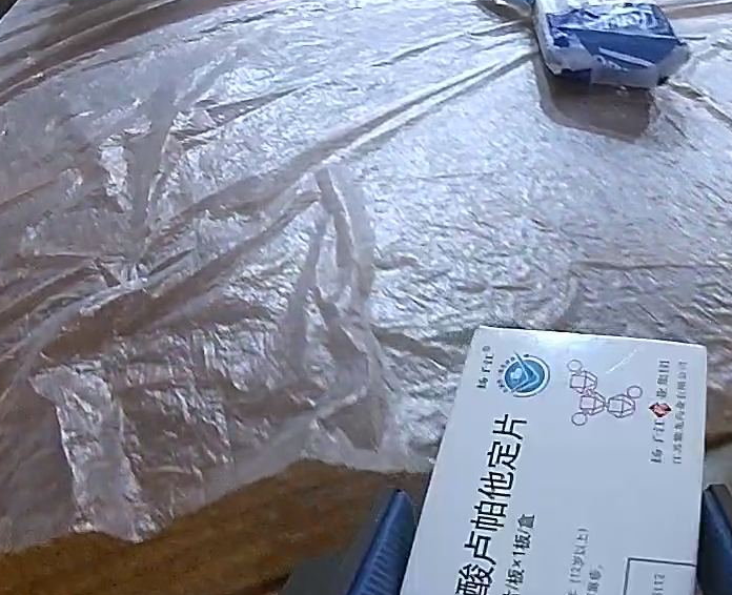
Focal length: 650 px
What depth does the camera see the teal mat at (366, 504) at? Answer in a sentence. I'd need a view that shows the teal mat, and this one doesn't.
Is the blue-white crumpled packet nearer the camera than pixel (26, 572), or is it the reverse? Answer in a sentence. Pixel (26, 572) is the nearer one.
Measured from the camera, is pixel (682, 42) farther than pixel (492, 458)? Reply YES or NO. YES
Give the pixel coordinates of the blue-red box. I can't answer that: there isn't a blue-red box in the photo.
